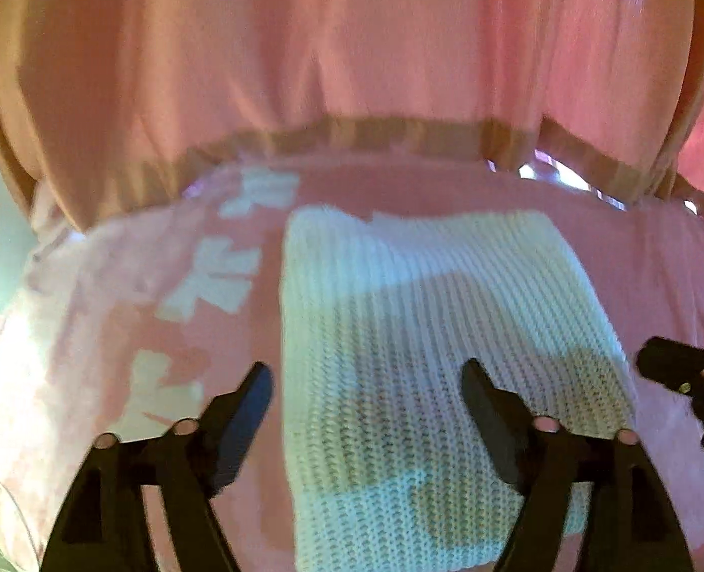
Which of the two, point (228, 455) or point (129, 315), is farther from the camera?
point (129, 315)

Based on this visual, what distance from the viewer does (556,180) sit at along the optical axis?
0.364 m

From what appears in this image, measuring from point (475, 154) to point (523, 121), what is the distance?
0.087 meters

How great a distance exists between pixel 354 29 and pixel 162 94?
0.777 feet

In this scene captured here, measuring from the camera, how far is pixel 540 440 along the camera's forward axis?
6.5 centimetres

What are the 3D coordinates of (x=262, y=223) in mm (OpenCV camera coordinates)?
(-96, -67, 318)

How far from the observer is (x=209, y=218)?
1.080ft

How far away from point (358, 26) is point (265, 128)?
0.557ft

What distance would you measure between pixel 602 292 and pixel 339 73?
14.74 inches

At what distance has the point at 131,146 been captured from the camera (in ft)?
0.983

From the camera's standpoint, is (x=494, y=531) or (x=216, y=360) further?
(x=216, y=360)

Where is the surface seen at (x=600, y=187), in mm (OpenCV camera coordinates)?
(383, -151, 348)

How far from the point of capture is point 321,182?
36.0 cm

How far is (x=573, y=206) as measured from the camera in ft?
1.069

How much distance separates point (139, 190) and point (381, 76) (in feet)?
1.137

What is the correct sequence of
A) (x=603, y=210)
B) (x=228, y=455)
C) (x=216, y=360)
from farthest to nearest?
(x=603, y=210)
(x=216, y=360)
(x=228, y=455)

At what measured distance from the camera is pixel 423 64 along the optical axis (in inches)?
11.54

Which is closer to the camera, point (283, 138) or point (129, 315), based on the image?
point (129, 315)

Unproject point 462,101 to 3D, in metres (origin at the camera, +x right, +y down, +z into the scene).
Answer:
(0.139, -0.236, 0.327)

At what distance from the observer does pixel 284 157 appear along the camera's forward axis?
1.242ft

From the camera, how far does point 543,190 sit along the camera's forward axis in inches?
13.56

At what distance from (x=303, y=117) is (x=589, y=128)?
0.403 meters

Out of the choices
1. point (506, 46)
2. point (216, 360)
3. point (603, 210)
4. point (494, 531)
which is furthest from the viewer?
point (603, 210)
